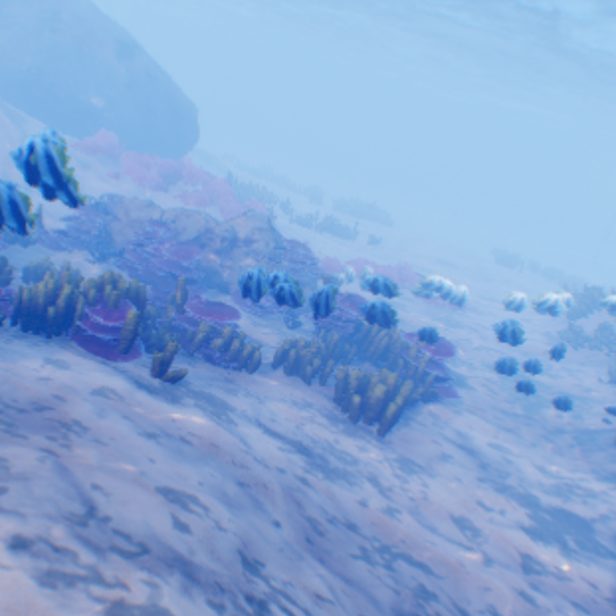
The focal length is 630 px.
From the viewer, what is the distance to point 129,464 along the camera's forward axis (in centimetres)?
488

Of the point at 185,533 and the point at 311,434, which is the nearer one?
the point at 185,533

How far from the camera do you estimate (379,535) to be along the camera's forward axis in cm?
685

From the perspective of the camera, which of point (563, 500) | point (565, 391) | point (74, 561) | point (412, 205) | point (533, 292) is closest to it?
point (74, 561)

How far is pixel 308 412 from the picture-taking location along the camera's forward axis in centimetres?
968

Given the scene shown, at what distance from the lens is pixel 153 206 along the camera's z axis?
14985 millimetres

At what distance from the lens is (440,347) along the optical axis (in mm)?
12214

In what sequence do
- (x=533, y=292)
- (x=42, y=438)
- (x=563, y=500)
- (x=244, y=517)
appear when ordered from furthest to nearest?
(x=533, y=292) → (x=563, y=500) → (x=244, y=517) → (x=42, y=438)

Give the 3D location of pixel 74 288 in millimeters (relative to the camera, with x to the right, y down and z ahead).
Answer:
(-3094, -245, 8093)

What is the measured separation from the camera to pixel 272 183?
142 feet

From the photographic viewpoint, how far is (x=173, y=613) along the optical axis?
3.31 metres

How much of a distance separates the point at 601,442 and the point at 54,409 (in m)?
10.3

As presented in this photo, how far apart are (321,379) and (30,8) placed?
24.0 m

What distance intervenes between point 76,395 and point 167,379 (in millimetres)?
1859

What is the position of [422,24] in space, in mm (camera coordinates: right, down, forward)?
(7568, -19150, 45221)

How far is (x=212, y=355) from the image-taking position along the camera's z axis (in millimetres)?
9855

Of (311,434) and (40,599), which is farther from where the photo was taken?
(311,434)

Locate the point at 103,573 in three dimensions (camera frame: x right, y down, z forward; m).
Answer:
(-1.12, 1.46, 3.30)

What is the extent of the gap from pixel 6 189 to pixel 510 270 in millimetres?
32026

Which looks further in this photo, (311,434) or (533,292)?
(533,292)

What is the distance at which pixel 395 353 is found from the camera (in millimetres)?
12338

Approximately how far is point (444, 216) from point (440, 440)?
58230mm

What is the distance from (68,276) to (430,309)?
13763mm
